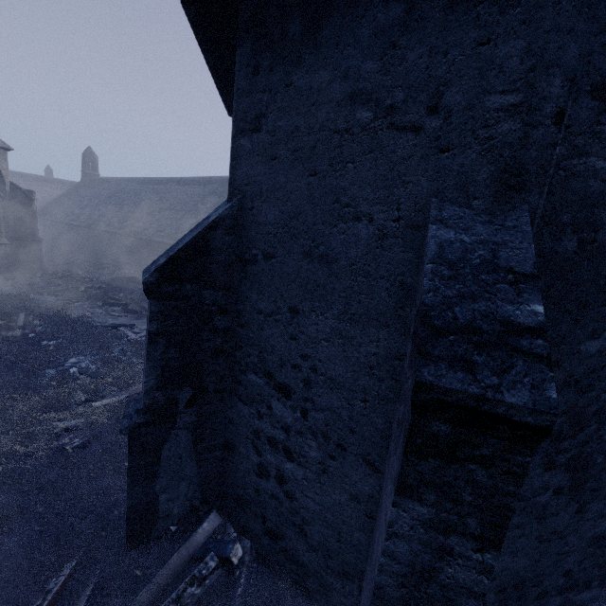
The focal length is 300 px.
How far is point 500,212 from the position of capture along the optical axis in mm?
2262

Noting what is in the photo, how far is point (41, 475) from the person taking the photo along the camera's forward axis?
509 cm

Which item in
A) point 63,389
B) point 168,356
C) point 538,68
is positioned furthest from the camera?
point 63,389

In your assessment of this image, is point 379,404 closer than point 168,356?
Yes

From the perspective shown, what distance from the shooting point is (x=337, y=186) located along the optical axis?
2967 mm

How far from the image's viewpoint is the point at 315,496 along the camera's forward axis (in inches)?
141

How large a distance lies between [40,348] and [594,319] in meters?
12.8

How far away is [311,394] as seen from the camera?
3.45 metres

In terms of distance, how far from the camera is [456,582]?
6.11ft

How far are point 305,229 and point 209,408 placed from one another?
2765mm

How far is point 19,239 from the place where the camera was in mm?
19422

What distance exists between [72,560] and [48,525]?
0.86m

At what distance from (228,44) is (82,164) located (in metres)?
51.6

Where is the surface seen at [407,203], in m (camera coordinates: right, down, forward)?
(0.90, -0.86, 2.61)

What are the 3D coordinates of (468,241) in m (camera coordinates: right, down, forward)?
(1.19, -0.44, 2.18)

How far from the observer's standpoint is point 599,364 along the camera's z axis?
2953mm

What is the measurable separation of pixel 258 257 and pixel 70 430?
20.6ft

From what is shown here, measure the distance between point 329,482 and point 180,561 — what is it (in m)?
2.40

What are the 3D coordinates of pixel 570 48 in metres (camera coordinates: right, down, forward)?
(1.83, -1.74, 2.08)

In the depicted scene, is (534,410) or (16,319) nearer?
(534,410)

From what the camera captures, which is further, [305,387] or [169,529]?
[169,529]

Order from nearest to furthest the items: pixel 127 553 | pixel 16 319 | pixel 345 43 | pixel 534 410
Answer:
pixel 534 410 → pixel 345 43 → pixel 127 553 → pixel 16 319

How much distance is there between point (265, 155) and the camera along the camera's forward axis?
3.43 meters
